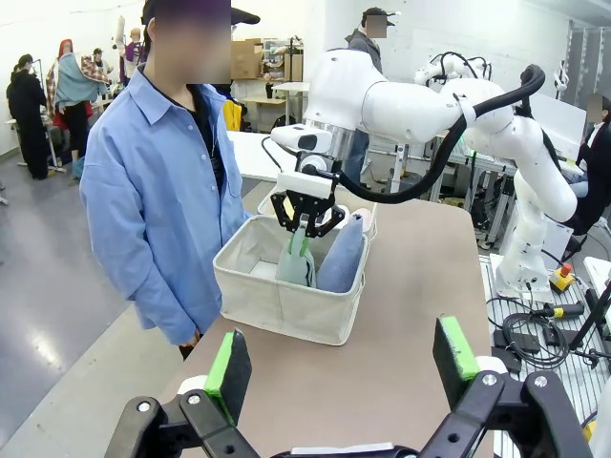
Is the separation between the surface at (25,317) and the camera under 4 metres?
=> yep
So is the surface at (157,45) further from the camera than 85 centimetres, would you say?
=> nope
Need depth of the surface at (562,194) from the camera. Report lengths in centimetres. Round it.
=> 76 centimetres
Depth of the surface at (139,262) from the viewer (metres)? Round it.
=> 0.72 metres
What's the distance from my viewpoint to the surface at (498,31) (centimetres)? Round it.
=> 339 centimetres
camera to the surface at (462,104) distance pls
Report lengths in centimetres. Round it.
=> 49 centimetres
